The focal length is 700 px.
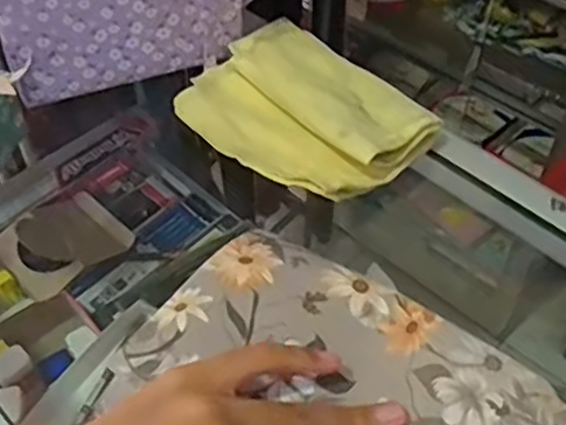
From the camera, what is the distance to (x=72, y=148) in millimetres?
773

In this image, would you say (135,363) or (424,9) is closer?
(135,363)

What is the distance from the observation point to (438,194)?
153.0cm

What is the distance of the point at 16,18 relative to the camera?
0.462 m

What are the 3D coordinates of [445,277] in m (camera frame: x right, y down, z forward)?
(0.351, 0.140, 1.514)

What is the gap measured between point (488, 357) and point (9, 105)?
0.348 metres

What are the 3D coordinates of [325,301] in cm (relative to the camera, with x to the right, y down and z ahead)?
(1.9, 3.9, 30.8)

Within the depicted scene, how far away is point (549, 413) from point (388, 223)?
1.312 metres

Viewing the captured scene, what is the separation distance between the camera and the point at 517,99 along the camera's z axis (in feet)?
4.805

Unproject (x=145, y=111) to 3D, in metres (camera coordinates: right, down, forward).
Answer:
(-0.161, -0.118, 0.810)

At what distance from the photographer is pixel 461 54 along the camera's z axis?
1.577 meters

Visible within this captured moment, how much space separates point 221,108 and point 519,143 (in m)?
1.068

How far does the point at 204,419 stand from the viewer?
0.236m

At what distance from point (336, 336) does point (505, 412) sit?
74 mm

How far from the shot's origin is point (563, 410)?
28.2 centimetres

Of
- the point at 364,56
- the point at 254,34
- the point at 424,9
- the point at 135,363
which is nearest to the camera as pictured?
the point at 135,363

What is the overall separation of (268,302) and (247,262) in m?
0.023

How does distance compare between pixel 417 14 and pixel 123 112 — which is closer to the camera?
pixel 123 112

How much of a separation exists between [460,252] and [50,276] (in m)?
1.034

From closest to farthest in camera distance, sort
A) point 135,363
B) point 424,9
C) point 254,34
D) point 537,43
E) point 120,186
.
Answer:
point 135,363, point 254,34, point 120,186, point 537,43, point 424,9

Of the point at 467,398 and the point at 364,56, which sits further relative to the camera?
the point at 364,56

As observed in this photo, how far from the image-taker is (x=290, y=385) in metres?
0.284

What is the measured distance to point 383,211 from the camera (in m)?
1.579
